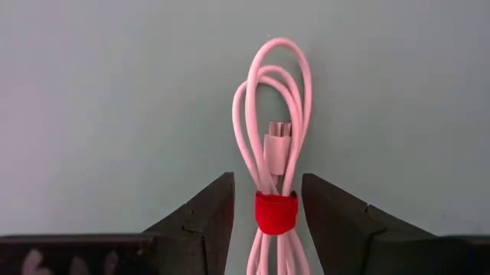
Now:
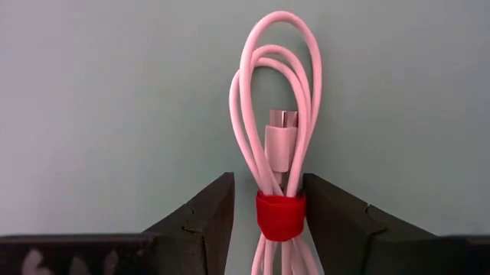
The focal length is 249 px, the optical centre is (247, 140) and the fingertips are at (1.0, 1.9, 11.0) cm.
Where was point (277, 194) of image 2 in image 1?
[274, 193]
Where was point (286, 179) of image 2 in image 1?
[282, 181]
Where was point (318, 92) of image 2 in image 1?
[310, 104]
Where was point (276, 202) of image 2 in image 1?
[272, 201]
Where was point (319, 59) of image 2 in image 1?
[310, 80]
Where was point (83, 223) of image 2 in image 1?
[89, 222]
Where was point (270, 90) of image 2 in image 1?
[267, 103]
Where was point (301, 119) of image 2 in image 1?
[294, 129]
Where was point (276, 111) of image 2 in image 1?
[274, 123]
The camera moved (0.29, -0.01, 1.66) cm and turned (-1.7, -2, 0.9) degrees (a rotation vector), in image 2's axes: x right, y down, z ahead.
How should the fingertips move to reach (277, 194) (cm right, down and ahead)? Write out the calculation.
Match in image 1: (274, 193)
Lens distortion: small
Corrected for the turn = (274, 193) rotated by (1.7, 2, -0.9) degrees = (283, 185)
Parallax in y = 185 - 194 = -9 px, too small to triangulate
Depth by eye ~ 9.9 cm
Right of the camera = (x - centre x) * depth / focal length = (277 - 247) * 9.9 / 249 = 1.2 cm
Down from the camera = (y - centre y) * depth / focal length = (194 - 140) * 9.9 / 249 = 2.1 cm
Offset = (right, down, depth) - fingertips = (1.2, 2.1, 9.9) - (1.0, 1.9, 11.0) = (0.2, 0.2, -1.1) cm
Would closing now pinch that exact spot? yes
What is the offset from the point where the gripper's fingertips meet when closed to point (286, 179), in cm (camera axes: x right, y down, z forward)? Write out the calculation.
Match in image 1: (282, 181)
Lens distortion: small
Corrected for the turn = (282, 181) rotated by (1.7, 2, -0.9) degrees = (291, 173)
Parallax in y = 173 - 179 = -6 px, too small to triangulate
Depth by eye ~ 10.7 cm
Right of the camera = (x - centre x) * depth / focal length = (286 - 247) * 10.7 / 249 = 1.7 cm
Down from the camera = (y - centre y) * depth / focal length = (179 - 140) * 10.7 / 249 = 1.7 cm
Offset = (right, down, depth) - fingertips = (1.7, 1.7, 10.7) - (1.0, 1.9, 11.0) = (0.7, -0.2, -0.3) cm
Would closing now pinch that exact spot? yes
